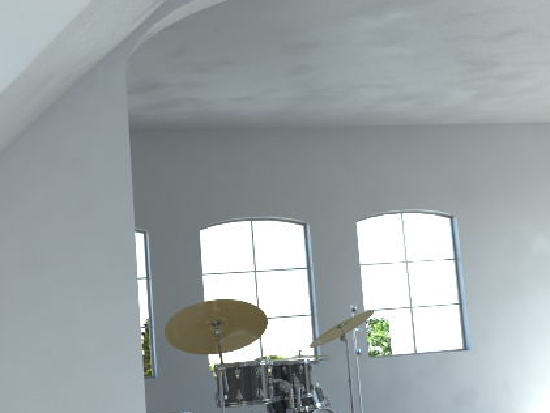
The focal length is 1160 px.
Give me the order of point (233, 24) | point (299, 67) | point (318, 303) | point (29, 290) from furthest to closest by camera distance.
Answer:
point (318, 303) > point (299, 67) > point (233, 24) > point (29, 290)

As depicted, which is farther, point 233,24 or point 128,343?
point 233,24

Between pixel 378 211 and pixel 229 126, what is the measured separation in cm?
152

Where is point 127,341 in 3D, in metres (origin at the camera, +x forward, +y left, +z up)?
(4.13, 0.52, -0.48)

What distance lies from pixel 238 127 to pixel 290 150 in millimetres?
512

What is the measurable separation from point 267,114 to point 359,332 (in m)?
1.92

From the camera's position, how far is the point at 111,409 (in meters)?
4.08

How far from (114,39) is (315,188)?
19.9 ft

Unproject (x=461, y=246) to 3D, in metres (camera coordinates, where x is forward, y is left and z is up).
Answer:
(10.27, -1.65, -0.35)

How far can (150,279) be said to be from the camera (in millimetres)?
9421

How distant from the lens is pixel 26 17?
2.80 meters

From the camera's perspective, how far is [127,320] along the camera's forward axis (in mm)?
4139

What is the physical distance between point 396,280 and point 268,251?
1186 mm

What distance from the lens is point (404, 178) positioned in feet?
33.5

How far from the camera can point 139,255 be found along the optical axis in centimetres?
952

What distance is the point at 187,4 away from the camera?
4.40 metres

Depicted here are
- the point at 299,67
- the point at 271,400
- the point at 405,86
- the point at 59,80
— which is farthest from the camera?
the point at 405,86

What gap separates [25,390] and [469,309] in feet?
22.0

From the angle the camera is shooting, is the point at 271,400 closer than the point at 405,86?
Yes

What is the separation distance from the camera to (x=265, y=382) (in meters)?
7.22

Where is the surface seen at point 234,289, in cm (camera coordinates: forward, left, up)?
(972, 34, -69)

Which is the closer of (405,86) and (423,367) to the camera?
(405,86)

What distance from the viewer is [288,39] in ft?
23.3
